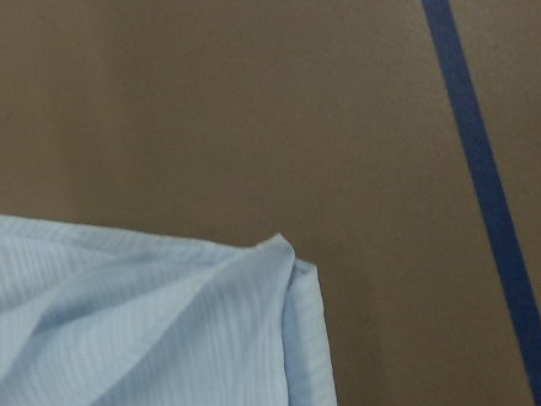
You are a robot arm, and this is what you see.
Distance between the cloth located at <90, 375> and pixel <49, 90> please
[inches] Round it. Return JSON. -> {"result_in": 6}
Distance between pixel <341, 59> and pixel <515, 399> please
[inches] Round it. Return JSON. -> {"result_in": 6}
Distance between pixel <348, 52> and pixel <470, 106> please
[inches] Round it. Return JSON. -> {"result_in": 2}
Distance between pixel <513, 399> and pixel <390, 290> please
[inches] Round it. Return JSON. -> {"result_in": 2}
